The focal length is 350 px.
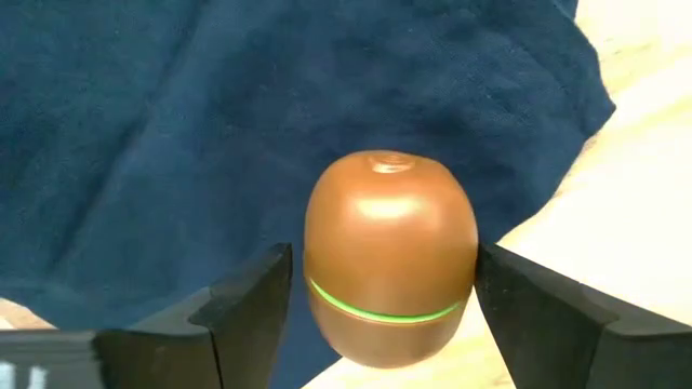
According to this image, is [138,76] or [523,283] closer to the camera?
[523,283]

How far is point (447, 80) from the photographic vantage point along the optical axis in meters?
0.104

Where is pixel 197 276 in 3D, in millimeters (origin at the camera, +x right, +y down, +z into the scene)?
(-63, 33, 142)

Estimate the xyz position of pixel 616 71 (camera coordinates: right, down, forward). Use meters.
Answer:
(0.080, -0.038, 0.106)

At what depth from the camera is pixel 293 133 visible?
11.6 cm

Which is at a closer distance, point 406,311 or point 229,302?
point 229,302

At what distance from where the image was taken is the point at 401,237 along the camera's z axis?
0.085 metres

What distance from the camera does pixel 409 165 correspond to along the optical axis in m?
0.094

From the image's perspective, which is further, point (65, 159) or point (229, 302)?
point (65, 159)

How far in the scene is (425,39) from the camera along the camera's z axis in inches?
3.96

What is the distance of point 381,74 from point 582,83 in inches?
2.29

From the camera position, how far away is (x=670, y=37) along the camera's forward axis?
0.332 feet

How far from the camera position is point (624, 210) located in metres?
0.124

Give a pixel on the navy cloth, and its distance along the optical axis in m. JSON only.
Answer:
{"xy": [216, 129], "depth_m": 0.114}

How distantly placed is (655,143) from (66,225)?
0.198 metres

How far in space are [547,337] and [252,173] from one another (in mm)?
98

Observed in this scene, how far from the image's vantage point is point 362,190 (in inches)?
3.52

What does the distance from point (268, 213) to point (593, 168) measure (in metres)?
0.115
